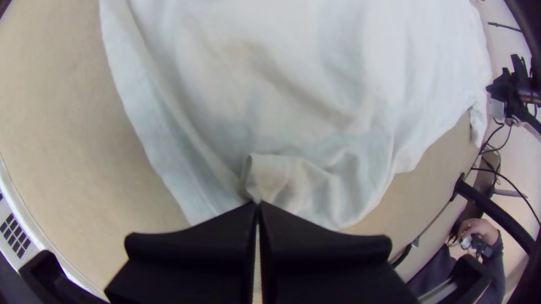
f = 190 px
**Question:** Please tell me the depth of the point at column 310, row 76 as seen from the camera. In mm, please.
**Answer:** I'd say 103 mm.

**Question:** Which lies at a shorter distance from the camera: the point at column 333, row 132 or the point at column 402, row 229?
**Answer:** The point at column 333, row 132 is the nearer one.

**Question:** How far back from the lens is the t-shirt located at column 304, row 84 in mm?
**Answer:** That's 104 mm.

**Question:** What's the range from the camera to the point at column 335, row 220 in mm?
**Answer:** 132 mm or so.

**Question:** Can you tell if the point at column 316, row 171 is more than 89 mm away from the camera? Yes or no?
**Answer:** Yes

**Question:** Q: distance between the t-shirt located at column 304, row 84 and the point at column 316, row 171 in mm?
**Answer:** Best guess: 55 mm.

